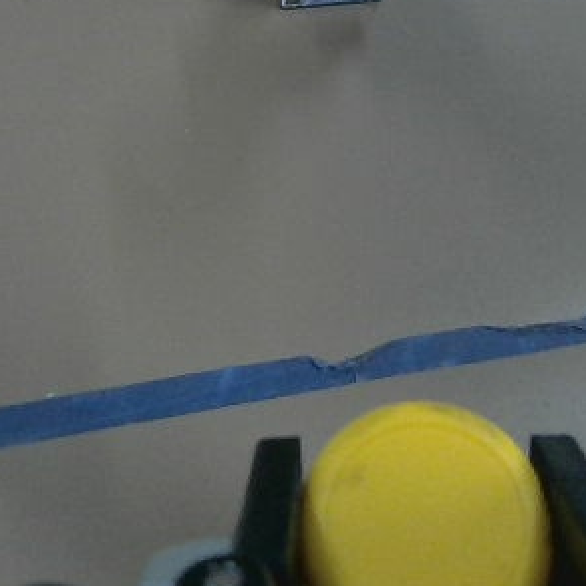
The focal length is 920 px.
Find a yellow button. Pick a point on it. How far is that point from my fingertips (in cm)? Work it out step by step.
Where the fingertips would meet: pixel (415, 493), depth ≈ 16.0 cm
Yellow button: pixel (426, 529), depth ≈ 13.4 cm
Ahead = object depth - fingertip depth = 13.4 - 16.0 = -2.6 cm
Right of the fingertips ≈ 0.0 cm
Down from the fingertips ≈ -0.4 cm
Straight-line distance = √(ahead² + right² + down²) = √((-2.6)² + 0.0² + (-0.4)²) = 2.6 cm
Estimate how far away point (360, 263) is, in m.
0.26
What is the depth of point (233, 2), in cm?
28.1
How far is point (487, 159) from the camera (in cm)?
27.9
